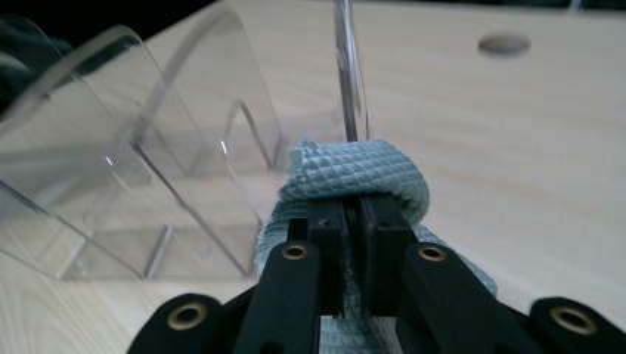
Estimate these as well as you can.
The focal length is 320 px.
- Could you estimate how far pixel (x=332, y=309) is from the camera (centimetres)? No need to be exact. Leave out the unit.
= 8
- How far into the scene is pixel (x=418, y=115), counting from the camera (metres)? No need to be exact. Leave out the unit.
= 0.29
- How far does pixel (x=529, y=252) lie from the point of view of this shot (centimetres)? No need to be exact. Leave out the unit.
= 18
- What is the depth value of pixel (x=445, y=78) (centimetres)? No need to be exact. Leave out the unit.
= 32
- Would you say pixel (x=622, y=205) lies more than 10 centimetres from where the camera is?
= yes
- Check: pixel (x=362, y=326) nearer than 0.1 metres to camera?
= yes
